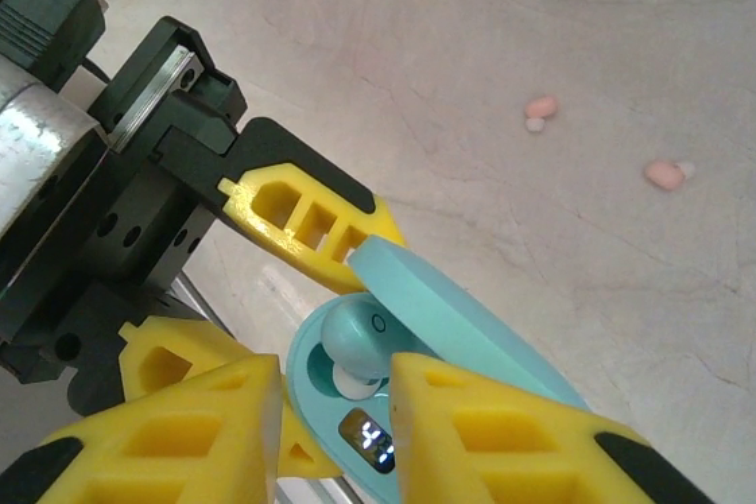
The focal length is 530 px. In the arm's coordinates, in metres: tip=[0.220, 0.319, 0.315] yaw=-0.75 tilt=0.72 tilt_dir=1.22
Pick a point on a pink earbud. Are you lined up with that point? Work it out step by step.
Pink earbud: at (541, 109)
Spot straight below the gripper: (371, 361)
Offset right in the picture ≈ 0.056 m
Offset up in the picture ≈ 0.135 m
Picture right, in the arm's axes = (cos(yaw), sin(yaw)) = (cos(-0.75), sin(-0.75)) = (0.732, -0.682)
Picture up, in the arm's axes = (-sin(yaw), cos(yaw)) = (0.682, 0.732)
Move = offset right × picture right + offset up × picture up = 0.056 × (0.732, -0.682) + 0.135 × (0.682, 0.732) = (0.133, 0.061) m
Goal = tip + move = (0.220, 0.319) + (0.133, 0.061) = (0.353, 0.380) m
Distance to move = √(0.133² + 0.061²) = 0.146 m
Lined up (within 0.02 m)? 0.146 ≥ 0.02, so no
